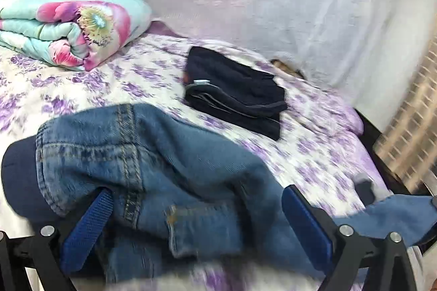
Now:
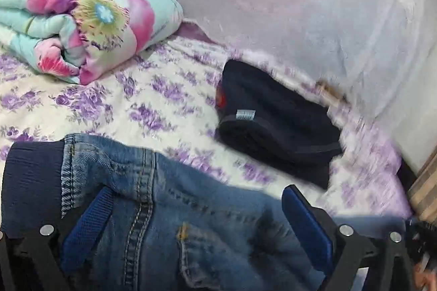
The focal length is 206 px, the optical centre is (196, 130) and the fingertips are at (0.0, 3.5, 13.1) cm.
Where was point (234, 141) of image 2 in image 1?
[197, 103]
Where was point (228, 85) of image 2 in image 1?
[190, 65]
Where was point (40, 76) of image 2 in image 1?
[54, 67]
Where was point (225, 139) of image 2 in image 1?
[190, 103]
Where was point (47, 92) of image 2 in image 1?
[64, 76]
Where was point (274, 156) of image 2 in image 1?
[228, 111]
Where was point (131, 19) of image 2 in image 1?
[116, 23]
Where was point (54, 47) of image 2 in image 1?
[65, 45]
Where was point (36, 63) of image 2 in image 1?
[51, 57]
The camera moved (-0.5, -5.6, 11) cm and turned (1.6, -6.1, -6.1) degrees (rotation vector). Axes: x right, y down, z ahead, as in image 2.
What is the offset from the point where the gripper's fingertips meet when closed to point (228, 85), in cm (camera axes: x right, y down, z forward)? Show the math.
In image 1: (190, 65)
Lens distortion: too large to triangulate
Estimated depth ≈ 34.1 cm
Right of the camera ≈ 5.4 cm
Down from the camera ≈ -7.7 cm
From the fingertips = (right, down, depth) - fingertips = (5.4, -7.7, 34.1) - (0.0, 3.5, 13.1) = (5.4, -11.2, 21.0) cm
Between the fingers? no
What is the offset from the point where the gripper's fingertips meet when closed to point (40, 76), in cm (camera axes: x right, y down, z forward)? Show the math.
In image 1: (54, 67)
Lens distortion: large, but it mostly cancels out here
With the camera's turn undone = (54, 67) rotated by (-1.6, 6.1, 6.1) degrees = (92, 64)
Disparity in x = 92 - 40 = 52 px
Pixels from centre = 92 - 196 = -104 px
Depth = (focal length * move right - pixels from centre * move ahead) / disparity = (206 * (-0.5) - (-104) * 11) / 52 = (-103 - (-1144)) / 52 = 1041 / 52 = 20.0 cm
Right of the camera ≈ -19.9 cm
Down from the camera ≈ -6.9 cm
From the fingertips = (right, down, depth) - fingertips = (-19.9, -6.9, 20.0) - (0.0, 3.5, 13.1) = (-19.9, -10.4, 6.9) cm
Between the fingers? no
